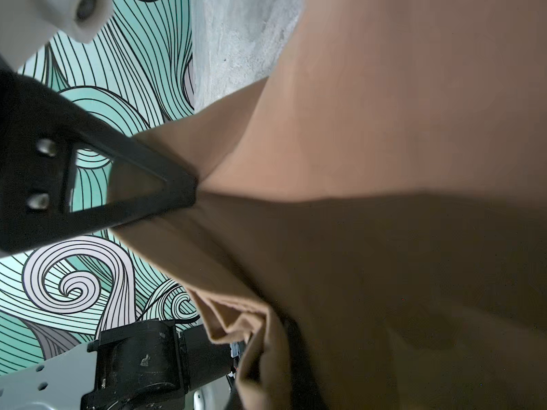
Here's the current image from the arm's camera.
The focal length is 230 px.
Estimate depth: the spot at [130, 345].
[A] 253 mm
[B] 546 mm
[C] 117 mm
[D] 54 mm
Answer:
A
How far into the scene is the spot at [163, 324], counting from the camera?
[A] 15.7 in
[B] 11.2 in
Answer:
B
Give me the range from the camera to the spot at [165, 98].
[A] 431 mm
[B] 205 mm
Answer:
A
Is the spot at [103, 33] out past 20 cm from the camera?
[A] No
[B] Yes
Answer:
B
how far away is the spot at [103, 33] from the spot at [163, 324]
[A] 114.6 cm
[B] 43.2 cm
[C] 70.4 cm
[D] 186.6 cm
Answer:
B
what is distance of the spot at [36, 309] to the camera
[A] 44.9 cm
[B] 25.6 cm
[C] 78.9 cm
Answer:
A
